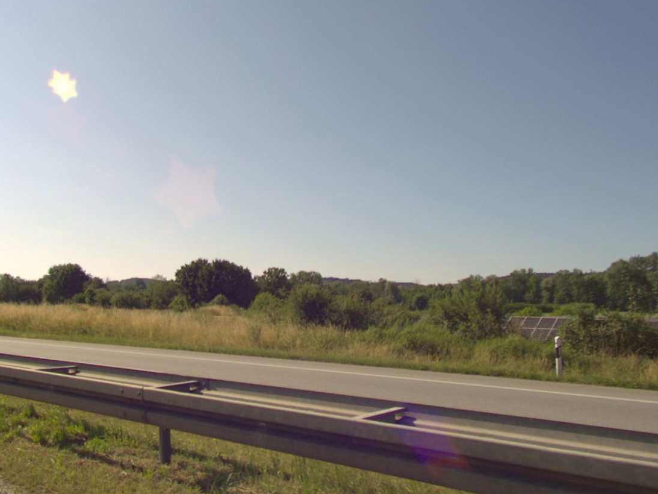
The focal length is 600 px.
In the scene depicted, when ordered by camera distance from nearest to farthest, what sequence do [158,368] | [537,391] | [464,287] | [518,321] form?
1. [537,391]
2. [158,368]
3. [518,321]
4. [464,287]

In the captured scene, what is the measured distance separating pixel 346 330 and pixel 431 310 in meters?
4.71

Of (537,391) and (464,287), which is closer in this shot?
(537,391)

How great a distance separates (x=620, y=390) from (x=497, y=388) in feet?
8.02

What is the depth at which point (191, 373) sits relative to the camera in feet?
41.4

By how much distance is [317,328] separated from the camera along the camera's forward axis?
2849cm

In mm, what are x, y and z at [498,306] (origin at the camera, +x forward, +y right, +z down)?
(27279, 7138, 2545)

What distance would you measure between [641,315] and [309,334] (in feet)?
39.6

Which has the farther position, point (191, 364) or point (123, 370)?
point (191, 364)

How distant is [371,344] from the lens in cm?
2425

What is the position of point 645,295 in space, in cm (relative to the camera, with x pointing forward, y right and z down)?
(2380, 1124, 177)

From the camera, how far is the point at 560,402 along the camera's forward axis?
10.1 m

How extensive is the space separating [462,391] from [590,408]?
7.40ft

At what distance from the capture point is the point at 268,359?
60.1ft

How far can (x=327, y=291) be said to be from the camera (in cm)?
3160

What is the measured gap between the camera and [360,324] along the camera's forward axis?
2969cm

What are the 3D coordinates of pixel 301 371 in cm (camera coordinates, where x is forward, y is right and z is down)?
(1423, -67, 287)

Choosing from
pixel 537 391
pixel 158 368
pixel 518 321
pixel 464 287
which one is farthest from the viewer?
pixel 464 287

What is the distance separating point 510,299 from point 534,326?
2.67m

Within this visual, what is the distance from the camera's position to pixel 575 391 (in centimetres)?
1196

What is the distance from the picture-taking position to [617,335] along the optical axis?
79.2ft

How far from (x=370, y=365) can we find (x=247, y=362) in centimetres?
342

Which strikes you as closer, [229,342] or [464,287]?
[229,342]
